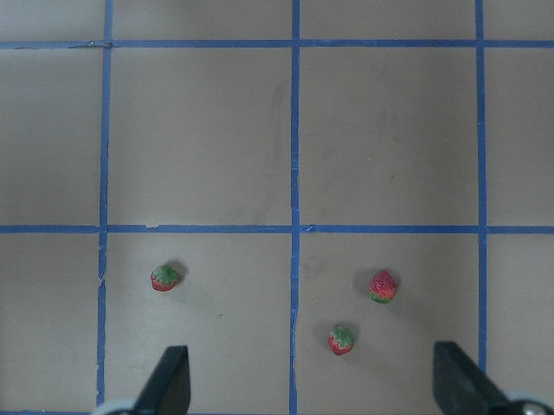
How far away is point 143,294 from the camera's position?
0.507 m

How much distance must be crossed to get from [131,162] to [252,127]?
16.0 cm

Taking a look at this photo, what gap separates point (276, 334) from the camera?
1.656ft

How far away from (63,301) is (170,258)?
146 millimetres

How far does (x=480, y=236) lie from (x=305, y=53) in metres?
0.321

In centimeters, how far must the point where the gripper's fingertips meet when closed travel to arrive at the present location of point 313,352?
36.6

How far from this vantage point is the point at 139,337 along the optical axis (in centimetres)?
50.6

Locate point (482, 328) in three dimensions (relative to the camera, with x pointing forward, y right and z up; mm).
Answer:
(503, 256, -150)

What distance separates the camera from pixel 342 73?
0.510 meters

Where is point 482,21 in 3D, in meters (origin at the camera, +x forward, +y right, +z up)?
(0.510, 0.260, 0.239)

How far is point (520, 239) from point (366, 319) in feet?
0.716

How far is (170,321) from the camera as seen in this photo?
50.6cm

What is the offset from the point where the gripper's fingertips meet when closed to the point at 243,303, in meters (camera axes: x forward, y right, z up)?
(0.345, -0.056, -0.061)

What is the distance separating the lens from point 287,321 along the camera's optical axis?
50.5 centimetres

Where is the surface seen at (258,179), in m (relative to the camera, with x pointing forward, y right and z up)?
(0.508, -0.025, 0.037)

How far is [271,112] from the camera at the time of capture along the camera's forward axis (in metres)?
0.510

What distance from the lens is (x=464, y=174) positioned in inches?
19.94

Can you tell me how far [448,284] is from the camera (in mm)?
504

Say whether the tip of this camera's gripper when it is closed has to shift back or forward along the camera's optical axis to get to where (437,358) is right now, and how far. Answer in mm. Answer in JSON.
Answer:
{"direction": "back", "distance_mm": 18}

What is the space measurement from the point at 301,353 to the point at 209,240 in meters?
0.182

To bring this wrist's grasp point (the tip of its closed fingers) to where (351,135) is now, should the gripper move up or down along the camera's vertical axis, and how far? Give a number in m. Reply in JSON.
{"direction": "up", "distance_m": 0.151}

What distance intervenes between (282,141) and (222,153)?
7.7cm
